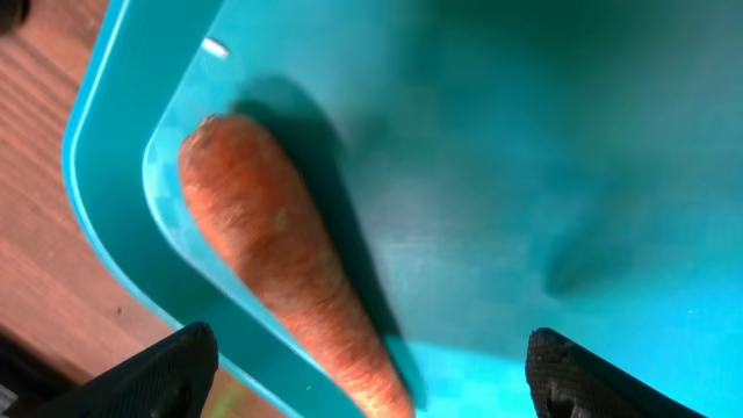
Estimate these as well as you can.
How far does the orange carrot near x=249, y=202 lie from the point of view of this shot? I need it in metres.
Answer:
0.087 m
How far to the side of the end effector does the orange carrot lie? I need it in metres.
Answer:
0.028 m left
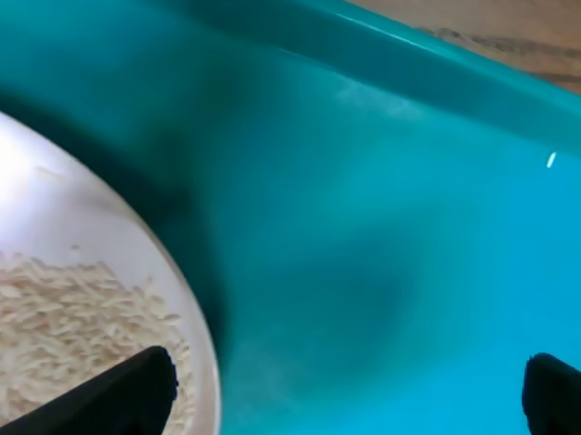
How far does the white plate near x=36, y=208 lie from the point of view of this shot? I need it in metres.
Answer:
0.117 m
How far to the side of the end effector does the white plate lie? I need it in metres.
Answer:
0.090 m left
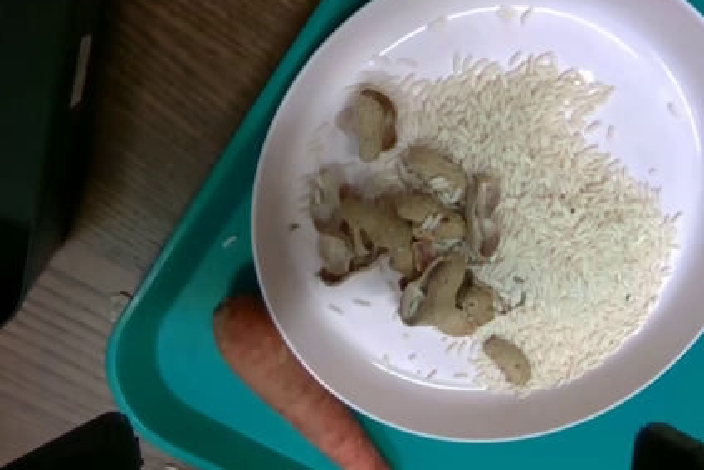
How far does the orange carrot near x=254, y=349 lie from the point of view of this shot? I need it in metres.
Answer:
0.199 m
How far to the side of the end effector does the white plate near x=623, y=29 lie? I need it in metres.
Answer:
0.082 m right
